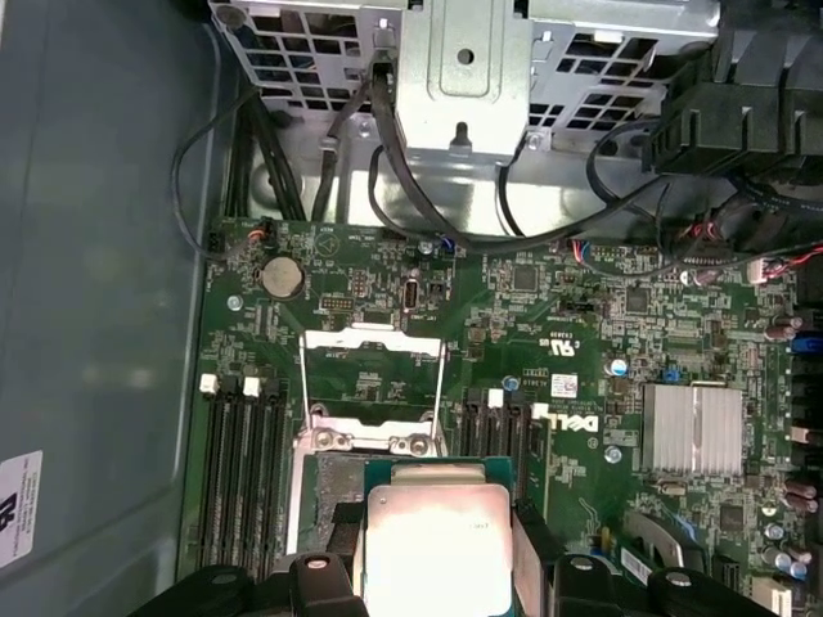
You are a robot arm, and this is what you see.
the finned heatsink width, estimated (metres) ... 0.047
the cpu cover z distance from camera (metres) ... 0.256
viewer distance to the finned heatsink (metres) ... 0.245
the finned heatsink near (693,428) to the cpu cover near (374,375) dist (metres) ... 0.157
